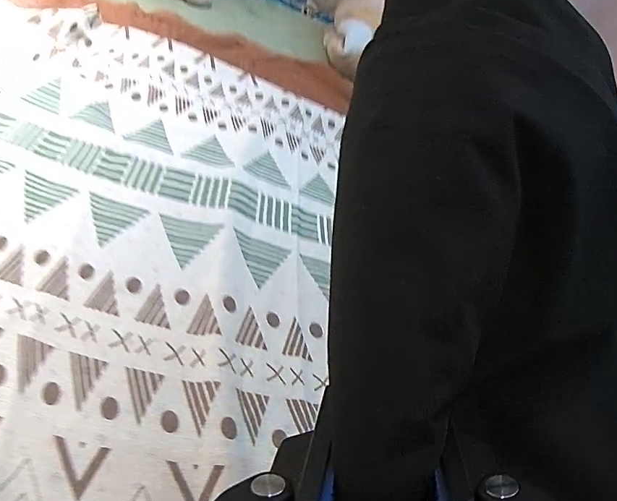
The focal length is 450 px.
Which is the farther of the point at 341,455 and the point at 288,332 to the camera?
the point at 288,332

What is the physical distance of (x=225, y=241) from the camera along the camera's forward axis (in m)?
0.455

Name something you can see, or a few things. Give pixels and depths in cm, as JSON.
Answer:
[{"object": "patterned bedspread", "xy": [22, 247], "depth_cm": 33.6}, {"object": "large black garment", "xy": [492, 204], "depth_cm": 9.7}]

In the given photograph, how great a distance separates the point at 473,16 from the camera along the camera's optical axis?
115 mm

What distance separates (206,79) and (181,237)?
352 millimetres

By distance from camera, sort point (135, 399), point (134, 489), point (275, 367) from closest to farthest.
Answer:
point (134, 489), point (135, 399), point (275, 367)

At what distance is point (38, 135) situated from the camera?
43.6 centimetres

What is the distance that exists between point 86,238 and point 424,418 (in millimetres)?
376

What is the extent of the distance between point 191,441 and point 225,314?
12.4 centimetres

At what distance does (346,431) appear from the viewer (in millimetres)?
86

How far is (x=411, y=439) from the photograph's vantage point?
0.272 ft

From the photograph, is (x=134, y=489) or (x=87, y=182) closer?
(x=134, y=489)

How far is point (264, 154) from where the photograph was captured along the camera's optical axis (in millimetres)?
599

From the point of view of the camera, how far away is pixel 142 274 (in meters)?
0.381

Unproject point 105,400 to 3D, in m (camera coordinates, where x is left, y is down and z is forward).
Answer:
(0.150, 0.102, 0.284)

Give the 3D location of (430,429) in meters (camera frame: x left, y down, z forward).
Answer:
(-0.024, 0.037, 0.084)

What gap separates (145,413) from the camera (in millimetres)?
292

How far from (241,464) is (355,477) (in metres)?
0.243
